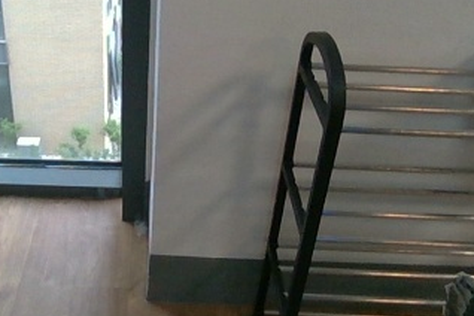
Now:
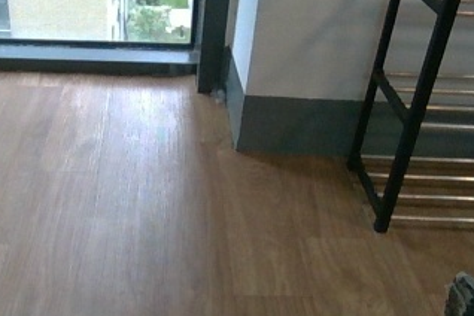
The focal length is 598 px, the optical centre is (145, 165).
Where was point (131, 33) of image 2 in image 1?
hidden
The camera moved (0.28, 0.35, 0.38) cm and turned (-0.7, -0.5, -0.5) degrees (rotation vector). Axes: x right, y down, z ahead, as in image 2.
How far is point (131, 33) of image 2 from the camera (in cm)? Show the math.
Match in image 1: hidden, so can't triangulate
Estimated depth ≈ 142.6 cm
